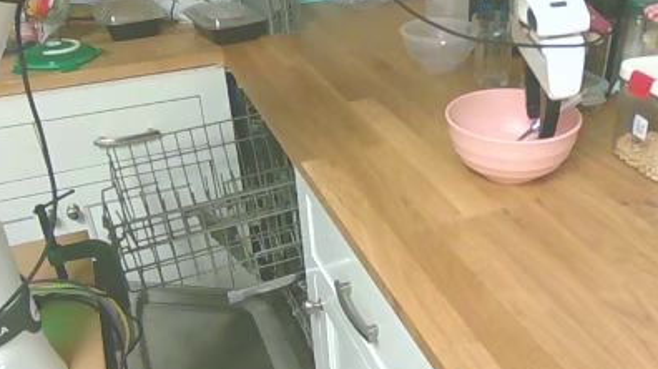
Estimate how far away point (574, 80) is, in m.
0.772
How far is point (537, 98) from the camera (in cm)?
93.6
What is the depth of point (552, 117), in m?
0.855
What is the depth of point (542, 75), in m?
0.806
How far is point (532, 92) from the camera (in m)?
0.929
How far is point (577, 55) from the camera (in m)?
0.758
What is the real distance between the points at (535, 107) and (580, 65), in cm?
18.4
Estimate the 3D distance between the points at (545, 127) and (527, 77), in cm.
9.2
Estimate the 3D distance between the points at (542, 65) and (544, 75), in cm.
1.3
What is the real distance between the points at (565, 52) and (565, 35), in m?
0.021
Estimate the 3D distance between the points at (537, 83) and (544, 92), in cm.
9.0
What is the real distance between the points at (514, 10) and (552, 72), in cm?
10.4
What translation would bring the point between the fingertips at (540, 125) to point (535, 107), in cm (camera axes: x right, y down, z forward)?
-0.3, -2.9, 2.4
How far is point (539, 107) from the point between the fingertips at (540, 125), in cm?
3.8
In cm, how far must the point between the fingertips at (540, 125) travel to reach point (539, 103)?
4.0
